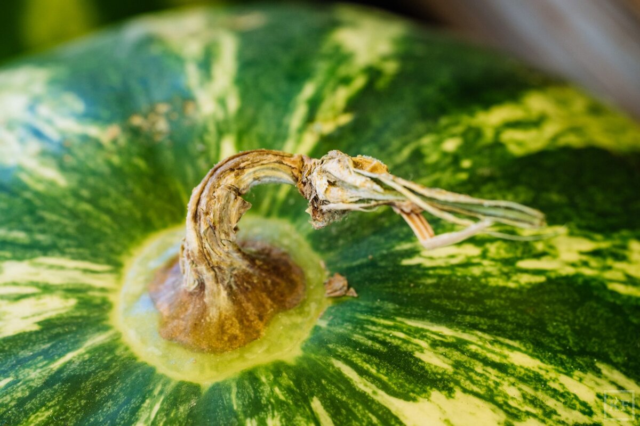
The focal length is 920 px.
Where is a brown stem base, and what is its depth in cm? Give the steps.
Pixel: (242, 296)
Edges: (160, 323), (304, 276)
Size in the image = √((304 - 160)² + (323 - 276)²) = 151 px
Real size ≈ 2.8 cm
Depth = focal length · real size / size in the image = 920 · 2.8 / 151 = 17.1 cm
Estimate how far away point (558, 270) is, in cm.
17.7
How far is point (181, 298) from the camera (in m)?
0.171
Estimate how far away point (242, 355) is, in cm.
16.5
